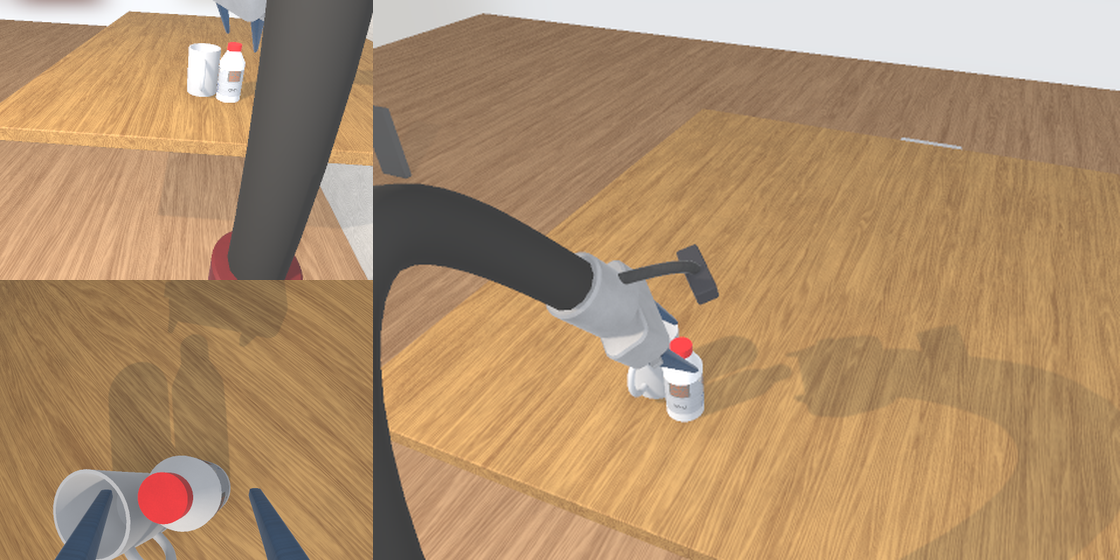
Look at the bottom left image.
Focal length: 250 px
From this vantage point, how far off is the bottle at pixel 179,495?
A) 27.2 cm
B) 13.6 cm
C) 6.8 cm
Answer: B)
Determine whether the mug at pixel 137,524 or the spot at pixel 199,417 is closer to the camera.
A) the spot at pixel 199,417
B) the mug at pixel 137,524
Answer: B)
Is the spot at pixel 204,501 in excess of 30 cm from the lens?
A) Yes
B) No
Answer: B)
From the viewpoint of this shot, is the spot at pixel 161,313 under 64 cm away?
A) No
B) Yes
Answer: B)
Now find how far the spot at pixel 309,358 is from the mug at pixel 137,524.
A) 16.6 cm
B) 23.7 cm
Answer: B)
